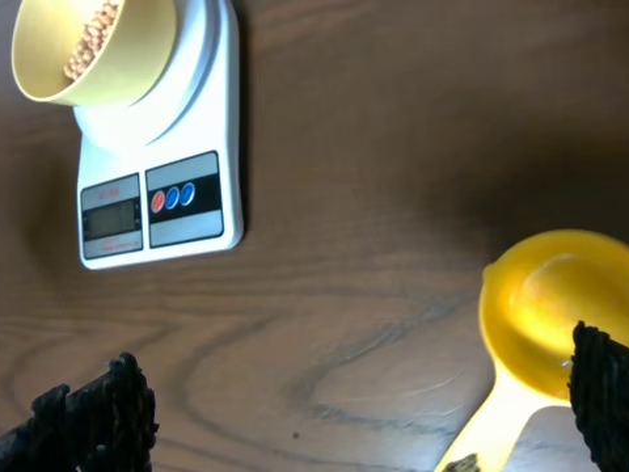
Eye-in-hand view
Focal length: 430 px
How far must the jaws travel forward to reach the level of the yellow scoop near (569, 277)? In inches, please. 3.2 in from the fingertips.
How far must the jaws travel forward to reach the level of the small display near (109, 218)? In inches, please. 8.5 in from the fingertips.
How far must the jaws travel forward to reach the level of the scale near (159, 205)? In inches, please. 7.8 in from the fingertips.
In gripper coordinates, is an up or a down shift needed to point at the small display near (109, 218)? You'd move down.
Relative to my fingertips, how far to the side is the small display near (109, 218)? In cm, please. Around 17.6 cm left.
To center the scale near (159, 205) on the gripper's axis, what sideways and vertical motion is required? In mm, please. It's 129 mm left and 31 mm down in the gripper's frame.
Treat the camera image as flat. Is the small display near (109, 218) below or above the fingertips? The small display near (109, 218) appears above the fingertips in the camera image.
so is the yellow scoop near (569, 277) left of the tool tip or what no
